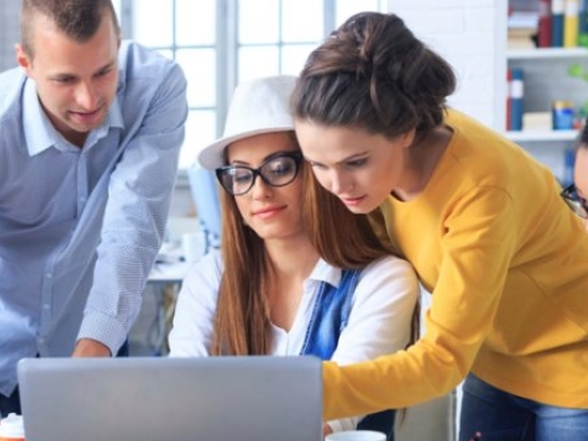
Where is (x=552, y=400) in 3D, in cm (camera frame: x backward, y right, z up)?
(-204, 43, -30)

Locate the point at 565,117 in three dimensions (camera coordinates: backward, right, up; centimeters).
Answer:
(-656, 144, 55)

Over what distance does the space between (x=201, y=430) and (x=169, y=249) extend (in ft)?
16.0

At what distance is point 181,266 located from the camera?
5354 mm

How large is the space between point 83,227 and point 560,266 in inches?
40.8

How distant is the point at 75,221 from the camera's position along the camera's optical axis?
8.52 feet

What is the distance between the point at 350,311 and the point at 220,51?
238 inches

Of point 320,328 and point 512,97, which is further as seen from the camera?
point 512,97

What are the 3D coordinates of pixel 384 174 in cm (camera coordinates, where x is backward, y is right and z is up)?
(-176, 13, 7)

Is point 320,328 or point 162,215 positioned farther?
point 162,215

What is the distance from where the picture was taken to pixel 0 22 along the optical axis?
26.0 feet

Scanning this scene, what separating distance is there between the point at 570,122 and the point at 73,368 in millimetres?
5486

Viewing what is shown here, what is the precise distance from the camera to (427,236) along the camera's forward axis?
1903 millimetres

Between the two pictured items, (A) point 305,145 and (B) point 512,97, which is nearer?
(A) point 305,145

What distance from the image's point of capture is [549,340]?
201 cm

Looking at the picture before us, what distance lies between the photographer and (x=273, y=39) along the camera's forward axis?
7.89 meters

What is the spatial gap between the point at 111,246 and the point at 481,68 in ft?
7.66

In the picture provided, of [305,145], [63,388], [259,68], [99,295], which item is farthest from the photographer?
[259,68]

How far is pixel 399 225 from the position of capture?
1.98m

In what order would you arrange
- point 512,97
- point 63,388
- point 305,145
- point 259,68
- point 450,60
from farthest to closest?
point 259,68 → point 512,97 → point 450,60 → point 305,145 → point 63,388

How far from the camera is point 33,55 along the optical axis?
2.26 m

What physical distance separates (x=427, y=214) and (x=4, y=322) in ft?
3.90

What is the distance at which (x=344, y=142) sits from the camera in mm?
1728
